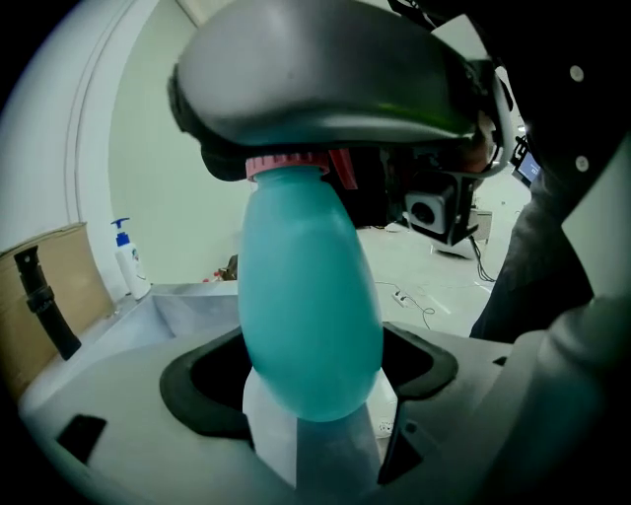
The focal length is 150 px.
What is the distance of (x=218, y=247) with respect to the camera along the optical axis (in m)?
1.053

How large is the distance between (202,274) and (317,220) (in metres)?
1.078

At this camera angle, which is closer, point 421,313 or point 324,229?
point 324,229

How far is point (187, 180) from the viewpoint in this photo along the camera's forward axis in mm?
691

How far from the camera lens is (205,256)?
0.875 meters

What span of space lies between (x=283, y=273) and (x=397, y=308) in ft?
4.568

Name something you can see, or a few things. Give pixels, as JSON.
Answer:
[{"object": "collar", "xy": [286, 160]}]

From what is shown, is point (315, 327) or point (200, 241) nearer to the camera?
point (315, 327)

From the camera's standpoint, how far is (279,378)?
0.065m

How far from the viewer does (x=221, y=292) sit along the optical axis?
0.766 ft

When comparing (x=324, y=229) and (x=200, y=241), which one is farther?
(x=200, y=241)

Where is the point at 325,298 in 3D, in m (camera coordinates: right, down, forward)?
(0.003, 0.020, 0.060)

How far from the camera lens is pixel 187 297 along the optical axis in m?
0.223

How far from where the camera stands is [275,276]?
0.061 meters

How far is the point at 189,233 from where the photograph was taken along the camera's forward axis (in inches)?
28.74

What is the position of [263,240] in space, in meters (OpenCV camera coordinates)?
(-0.024, -0.005, 0.064)

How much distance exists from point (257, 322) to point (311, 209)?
0.192 feet
